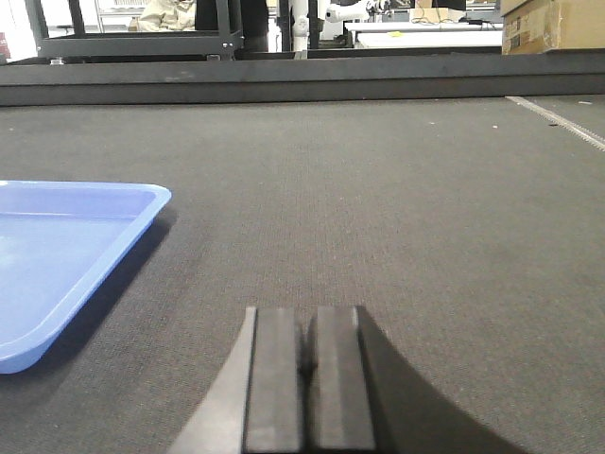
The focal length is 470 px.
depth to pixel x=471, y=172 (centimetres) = 58.5
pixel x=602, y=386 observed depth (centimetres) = 26.7
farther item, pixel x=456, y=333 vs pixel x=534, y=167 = pixel x=534, y=167
